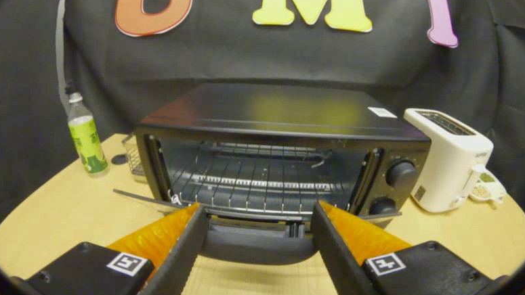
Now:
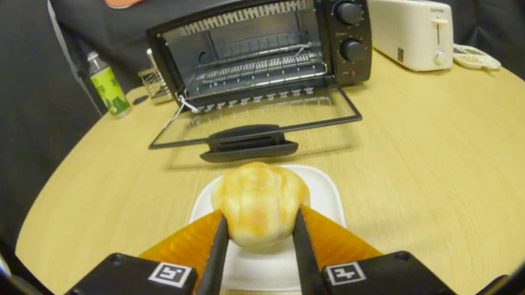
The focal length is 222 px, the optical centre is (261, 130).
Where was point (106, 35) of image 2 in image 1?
[104, 61]
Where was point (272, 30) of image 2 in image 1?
hidden
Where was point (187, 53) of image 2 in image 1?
[182, 150]
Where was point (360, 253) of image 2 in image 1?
on the gripper
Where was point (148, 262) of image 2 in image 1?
on the gripper
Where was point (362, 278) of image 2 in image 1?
on the gripper
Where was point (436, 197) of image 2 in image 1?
out of view
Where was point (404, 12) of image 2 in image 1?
[447, 153]
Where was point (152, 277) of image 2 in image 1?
on the gripper
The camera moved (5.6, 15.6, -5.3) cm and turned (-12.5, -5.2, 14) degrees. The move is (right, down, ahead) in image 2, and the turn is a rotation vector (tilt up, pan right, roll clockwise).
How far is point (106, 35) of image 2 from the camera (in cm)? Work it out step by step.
Match in image 1: (104, 61)
Lens distortion: too large to triangulate
Depth by eye ≈ 59.1 cm
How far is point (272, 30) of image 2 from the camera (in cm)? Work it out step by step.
Match in image 1: hidden, so can't triangulate
Depth by eye ≈ 48.2 cm
